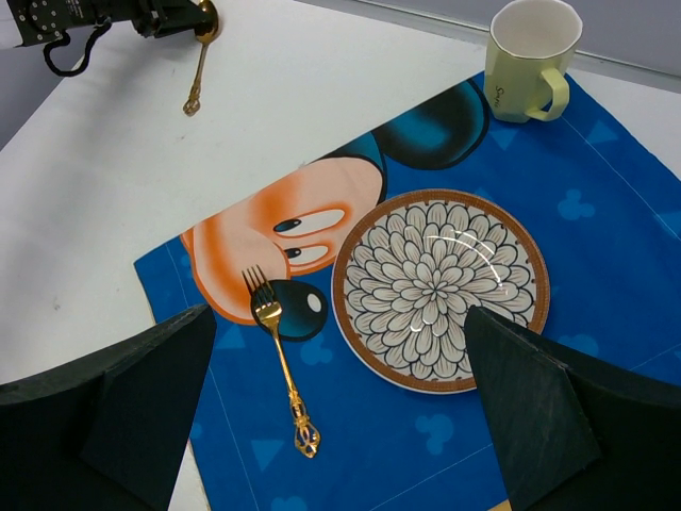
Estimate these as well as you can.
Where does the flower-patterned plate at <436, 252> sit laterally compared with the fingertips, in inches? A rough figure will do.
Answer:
Right: 4 in
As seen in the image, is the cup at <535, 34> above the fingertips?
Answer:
Yes
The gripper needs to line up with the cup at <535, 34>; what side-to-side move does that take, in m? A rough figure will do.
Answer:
Right: 0.20 m
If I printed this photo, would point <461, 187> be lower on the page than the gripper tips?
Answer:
No
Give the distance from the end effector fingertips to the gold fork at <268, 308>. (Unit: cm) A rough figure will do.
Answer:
About 32 cm
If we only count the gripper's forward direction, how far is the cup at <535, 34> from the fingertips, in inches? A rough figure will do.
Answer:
About 14 in
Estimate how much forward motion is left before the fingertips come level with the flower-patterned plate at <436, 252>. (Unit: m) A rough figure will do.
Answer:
About 0.21 m
